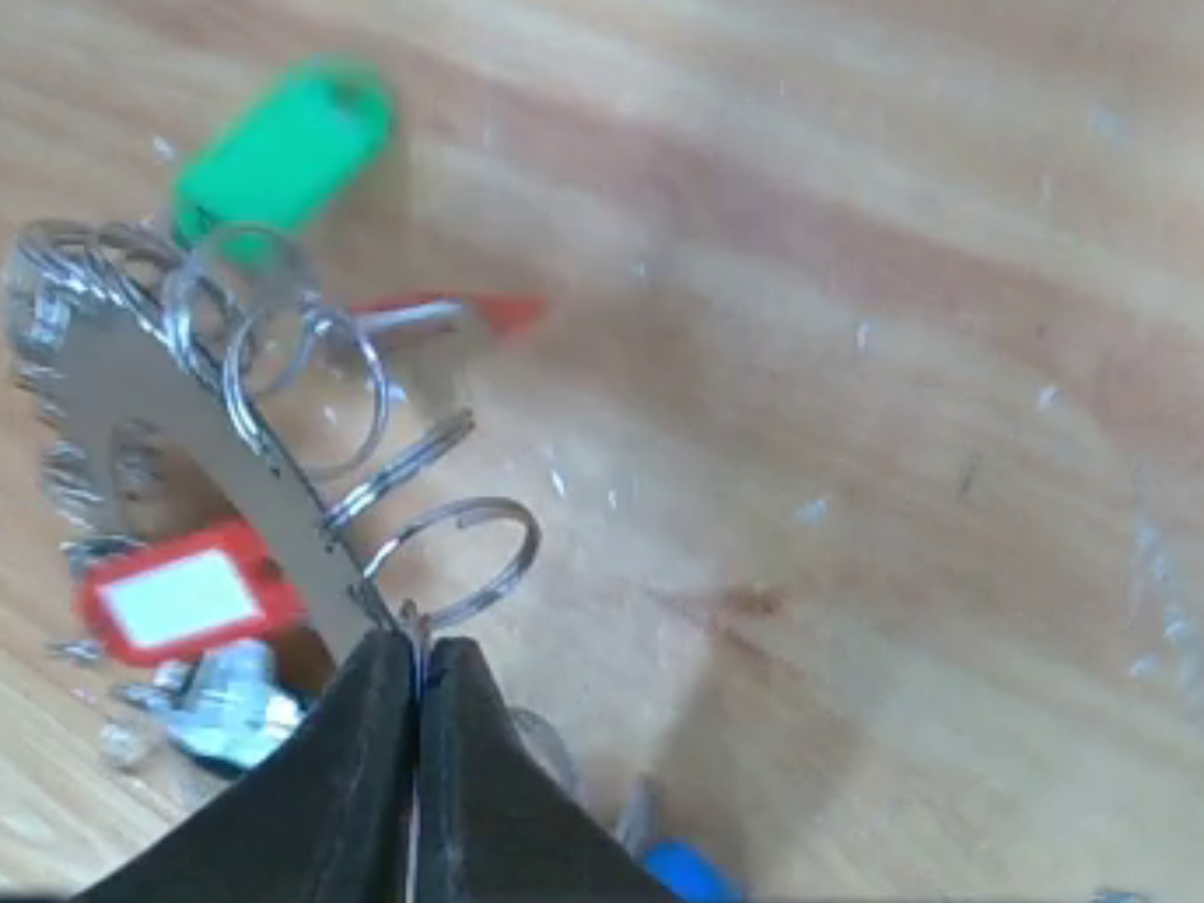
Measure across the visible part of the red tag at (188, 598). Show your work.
True size ~ 2.2 cm
Edges: (170, 539), (205, 653)
Apparent size = sqrt((205 - 170)**2 + (653 - 539)**2) = 119 px
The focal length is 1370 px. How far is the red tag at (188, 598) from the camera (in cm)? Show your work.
Depth = focal length * true size / apparent size = 1370 * 2.2 / 119 = 25.3 cm
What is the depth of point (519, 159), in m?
0.241
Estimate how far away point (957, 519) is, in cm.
21.6
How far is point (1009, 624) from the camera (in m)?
0.215
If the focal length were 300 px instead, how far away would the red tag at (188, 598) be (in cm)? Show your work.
Depth = focal length * true size / apparent size = 300 * 2.2 / 119 = 5.5 cm
